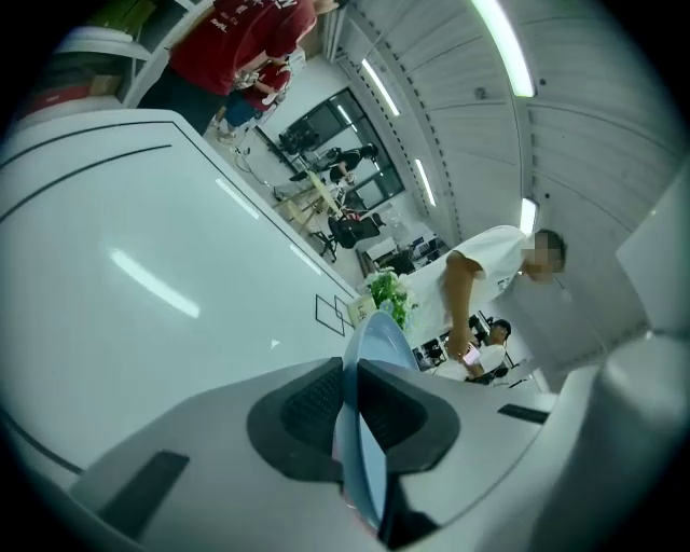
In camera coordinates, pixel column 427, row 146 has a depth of 2369 mm.
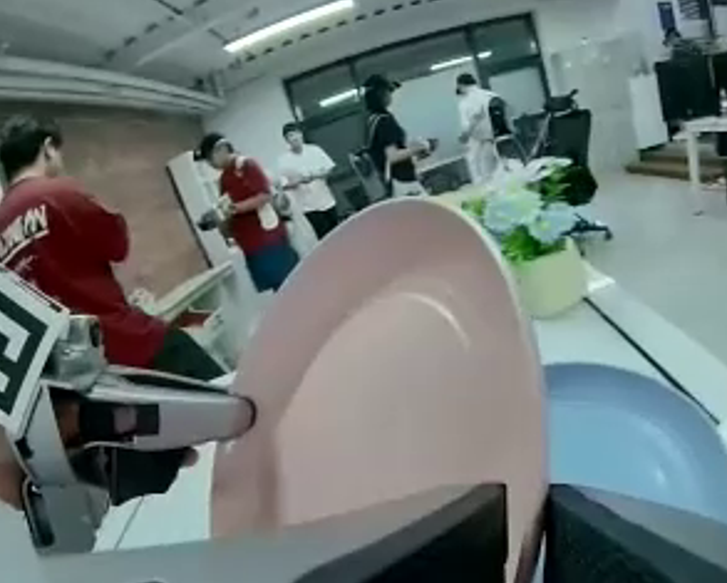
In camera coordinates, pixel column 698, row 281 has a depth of 1442 mm.
